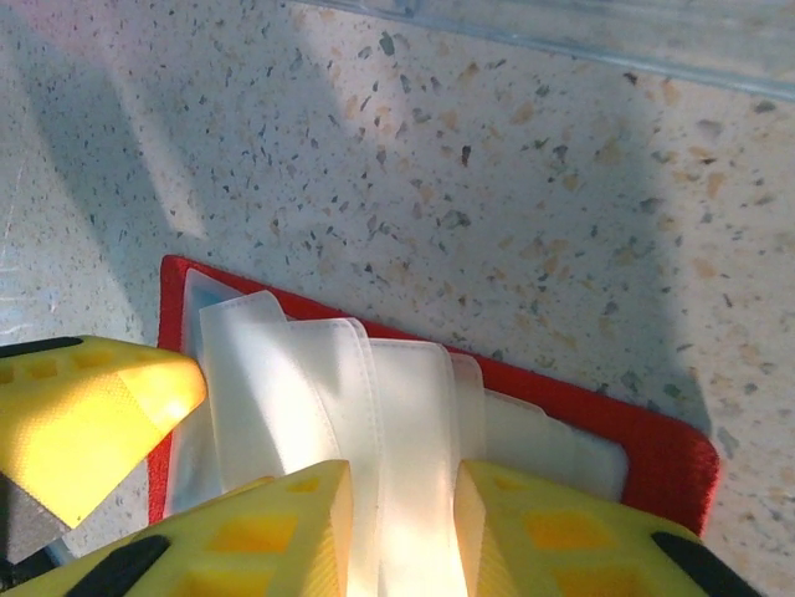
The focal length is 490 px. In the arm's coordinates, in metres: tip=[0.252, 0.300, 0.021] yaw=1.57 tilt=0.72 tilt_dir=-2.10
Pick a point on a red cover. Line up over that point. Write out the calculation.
Red cover: at (675, 463)
Going straight down, the gripper lands at: (427, 470)
Offset right in the picture ≈ 0.043 m
Offset up in the picture ≈ 0.012 m
Picture right, in the arm's axes = (cos(yaw), sin(yaw)) = (cos(1.57), sin(1.57)) = (0.001, 1.000)
Picture up, in the arm's axes = (-sin(yaw), cos(yaw)) = (-1.000, 0.001)
Move = offset right × picture right + offset up × picture up = 0.043 × (0.001, 1.000) + 0.012 × (-1.000, 0.001) = (-0.012, 0.043) m
Target = tip + move = (0.252, 0.300) + (-0.012, 0.043) = (0.240, 0.343) m
Distance to move = √((-0.012)² + 0.043²) = 0.045 m
Lined up already (within 0.02 m)? 0.045 ≥ 0.02, so no
